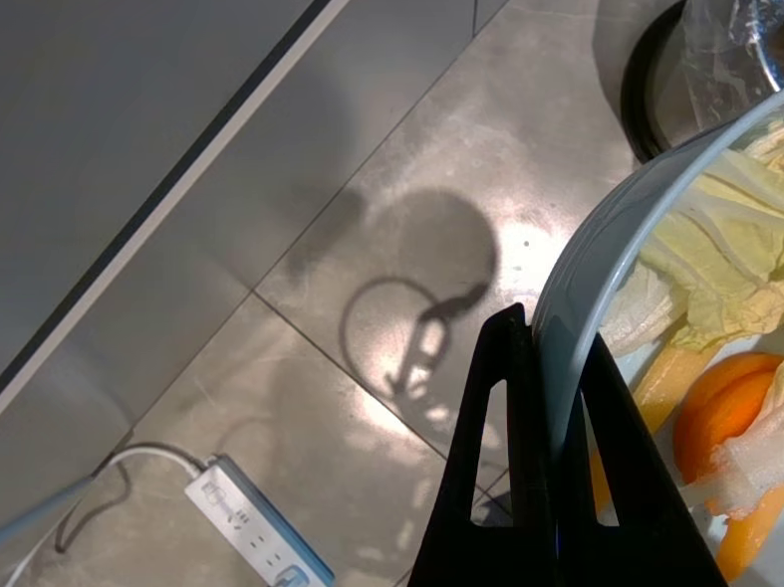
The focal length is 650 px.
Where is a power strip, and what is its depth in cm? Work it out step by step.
Position in the image: (222, 492)
Endpoints: (240, 553), (282, 515)
Span in the image = √((282 - 240)² + (553 - 515)²) = 57 px
Actual span ≈ 6.5 cm
Depth = focal length · actual span / span in the image = 650 · 6.5 / 57 = 74.1 cm
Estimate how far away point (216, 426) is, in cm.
78.6
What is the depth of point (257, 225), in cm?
51.0
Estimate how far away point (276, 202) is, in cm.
50.4
